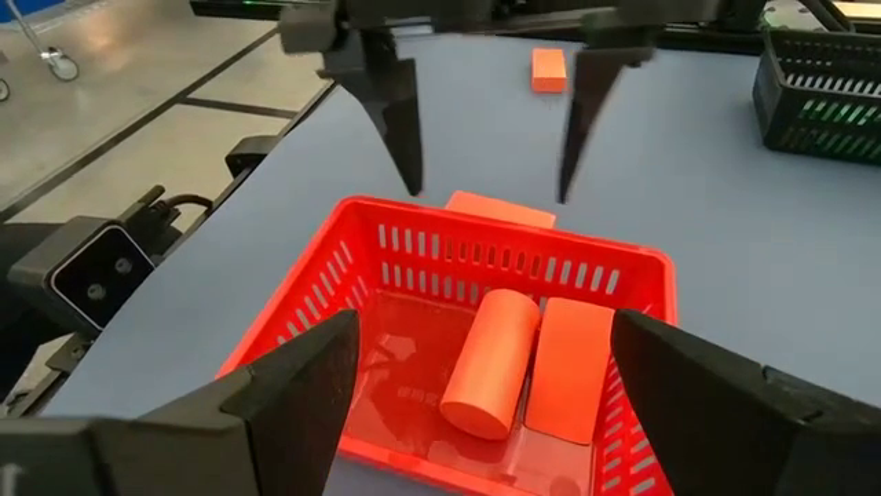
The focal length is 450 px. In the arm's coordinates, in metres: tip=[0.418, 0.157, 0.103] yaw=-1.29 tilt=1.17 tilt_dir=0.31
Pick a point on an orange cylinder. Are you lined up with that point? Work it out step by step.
Orange cylinder: at (489, 361)
Going straight down, the gripper lands at: (487, 474)
Gap right in the image ≈ 0.004 m
Gap up in the image ≈ 0.031 m
Image right, in the arm's axes = (cos(yaw), sin(yaw)) = (cos(-1.29), sin(-1.29)) = (0.277, -0.961)
Image up, in the arm's axes = (-sin(yaw), cos(yaw)) = (0.961, 0.277)
Move = gap right × image right + gap up × image up = 0.004 × (0.277, -0.961) + 0.031 × (0.961, 0.277) = (0.031, 0.005) m
Goal = tip + move = (0.418, 0.157) + (0.031, 0.005) = (0.449, 0.162) m
Length of the move = √(0.031² + 0.005²) = 0.031 m
Lined up (within 0.02 m)? 0.031 ≥ 0.02, so no
